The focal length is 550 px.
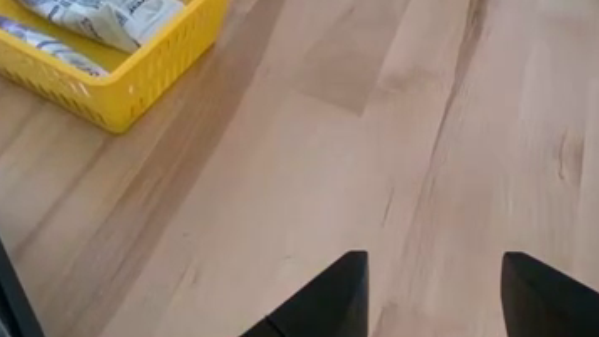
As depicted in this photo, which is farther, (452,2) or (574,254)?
(452,2)

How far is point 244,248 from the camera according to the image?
0.879 ft

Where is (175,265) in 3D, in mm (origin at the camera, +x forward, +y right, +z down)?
(262, -56, 45)

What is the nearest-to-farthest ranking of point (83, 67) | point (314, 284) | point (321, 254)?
point (314, 284), point (321, 254), point (83, 67)

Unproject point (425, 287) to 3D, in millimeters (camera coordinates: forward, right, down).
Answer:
(263, 63, 59)

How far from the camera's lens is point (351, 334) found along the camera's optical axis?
84 millimetres

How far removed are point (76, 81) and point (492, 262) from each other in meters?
0.215

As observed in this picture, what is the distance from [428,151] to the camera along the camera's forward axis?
309mm

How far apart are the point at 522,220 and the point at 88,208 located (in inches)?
8.79

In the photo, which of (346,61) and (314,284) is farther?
(346,61)

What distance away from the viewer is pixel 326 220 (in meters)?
0.280

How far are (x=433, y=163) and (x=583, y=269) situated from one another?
0.331ft

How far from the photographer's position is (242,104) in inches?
12.43

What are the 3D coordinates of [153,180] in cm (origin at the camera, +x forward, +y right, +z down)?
(28.6, -7.1, 0.6)

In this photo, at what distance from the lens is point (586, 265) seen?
276 mm

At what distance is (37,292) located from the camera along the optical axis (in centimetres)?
25.1

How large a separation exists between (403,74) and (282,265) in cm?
15.0

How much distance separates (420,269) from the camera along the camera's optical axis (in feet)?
0.880

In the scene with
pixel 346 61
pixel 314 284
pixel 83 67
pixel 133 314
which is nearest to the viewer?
pixel 314 284

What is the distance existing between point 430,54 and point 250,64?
117 millimetres

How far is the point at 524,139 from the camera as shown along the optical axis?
320 mm

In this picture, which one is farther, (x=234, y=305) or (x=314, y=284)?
(x=234, y=305)

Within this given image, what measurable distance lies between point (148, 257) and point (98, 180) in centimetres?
5.0
